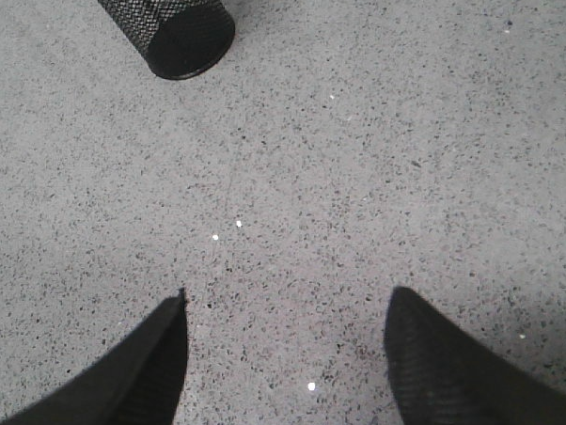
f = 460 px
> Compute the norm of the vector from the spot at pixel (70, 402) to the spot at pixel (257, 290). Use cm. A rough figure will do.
Looks like 21 cm.
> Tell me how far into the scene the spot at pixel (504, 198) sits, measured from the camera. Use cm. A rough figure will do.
Roughly 26 cm from the viewpoint.
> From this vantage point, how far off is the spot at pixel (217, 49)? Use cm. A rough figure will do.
38 cm from the camera.
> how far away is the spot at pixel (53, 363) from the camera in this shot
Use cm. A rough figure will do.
Roughly 30 cm from the viewpoint.
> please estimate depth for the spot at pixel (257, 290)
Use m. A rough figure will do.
Its depth is about 0.28 m.
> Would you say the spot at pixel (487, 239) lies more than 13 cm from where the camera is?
yes
